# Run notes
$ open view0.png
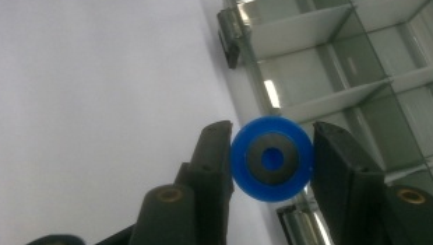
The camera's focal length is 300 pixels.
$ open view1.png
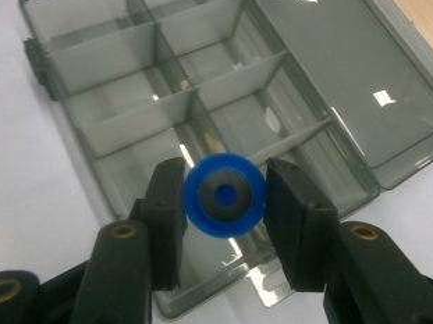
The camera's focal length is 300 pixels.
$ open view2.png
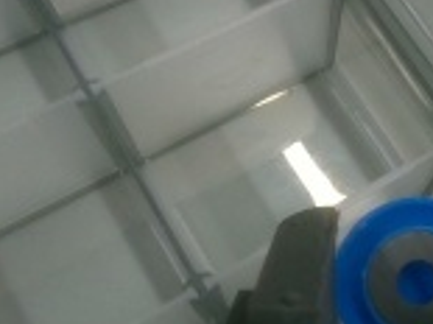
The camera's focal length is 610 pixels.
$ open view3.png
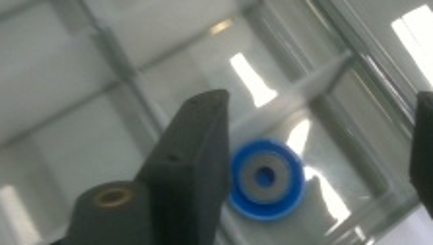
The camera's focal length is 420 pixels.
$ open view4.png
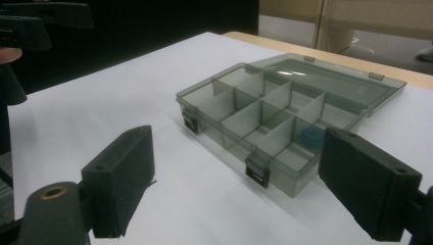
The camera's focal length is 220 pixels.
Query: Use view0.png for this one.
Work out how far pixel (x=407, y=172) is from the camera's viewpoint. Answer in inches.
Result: It's 5.5 inches away.
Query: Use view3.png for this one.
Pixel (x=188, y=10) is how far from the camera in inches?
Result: Pixel (x=188, y=10) sits about 5.9 inches away.
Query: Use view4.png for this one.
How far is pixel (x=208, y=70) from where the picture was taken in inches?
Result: Roughly 17.7 inches from the viewpoint.
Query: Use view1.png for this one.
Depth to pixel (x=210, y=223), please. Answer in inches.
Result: Maybe 3.5 inches.
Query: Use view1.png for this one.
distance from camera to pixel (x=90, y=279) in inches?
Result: About 2.1 inches.
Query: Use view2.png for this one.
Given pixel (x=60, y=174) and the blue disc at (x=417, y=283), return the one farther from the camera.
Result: The more distant is pixel (x=60, y=174).
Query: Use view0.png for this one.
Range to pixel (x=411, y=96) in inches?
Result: That's 7.6 inches.
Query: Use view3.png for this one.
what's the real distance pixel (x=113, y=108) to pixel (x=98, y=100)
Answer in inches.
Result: Just about 0.3 inches.
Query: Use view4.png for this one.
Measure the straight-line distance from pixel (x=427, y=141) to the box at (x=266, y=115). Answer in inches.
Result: ~7.0 inches
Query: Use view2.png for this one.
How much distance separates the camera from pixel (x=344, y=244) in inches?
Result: I'd estimate 3.4 inches.
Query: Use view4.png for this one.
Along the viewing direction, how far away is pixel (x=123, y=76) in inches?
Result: Depth: 18.5 inches.
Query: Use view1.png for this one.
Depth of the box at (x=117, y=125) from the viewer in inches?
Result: Estimated at 6.1 inches.
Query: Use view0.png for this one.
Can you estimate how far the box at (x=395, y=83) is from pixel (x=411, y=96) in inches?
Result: They're about 1.6 inches apart.
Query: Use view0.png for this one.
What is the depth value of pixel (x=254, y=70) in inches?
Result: Its depth is about 6.2 inches.
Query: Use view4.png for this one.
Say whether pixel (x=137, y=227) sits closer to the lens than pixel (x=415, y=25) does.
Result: Yes.
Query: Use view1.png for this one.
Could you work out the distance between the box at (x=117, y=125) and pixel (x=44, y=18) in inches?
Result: Roughly 3.7 inches in a straight line.
